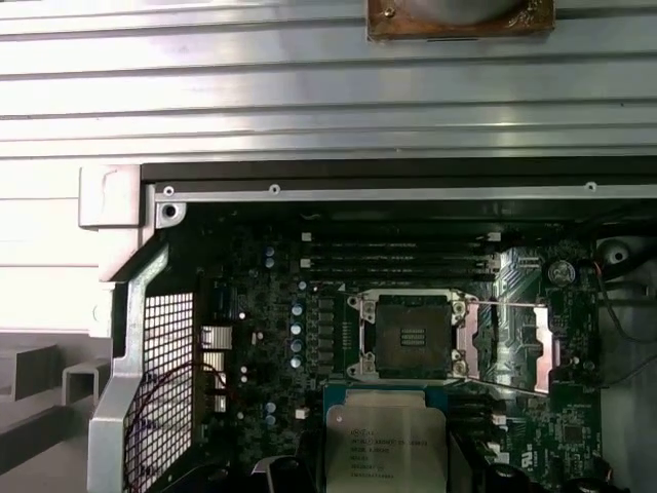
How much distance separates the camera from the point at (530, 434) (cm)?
About 30.9 centimetres from the camera.

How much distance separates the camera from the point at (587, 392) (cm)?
About 30.8 centimetres from the camera.

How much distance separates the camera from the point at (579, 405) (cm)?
About 30.7 centimetres from the camera.

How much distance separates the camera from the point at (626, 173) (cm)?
About 17.1 centimetres from the camera.

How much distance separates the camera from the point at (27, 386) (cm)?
About 32.9 centimetres from the camera.

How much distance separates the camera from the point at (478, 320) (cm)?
About 31.4 centimetres from the camera.

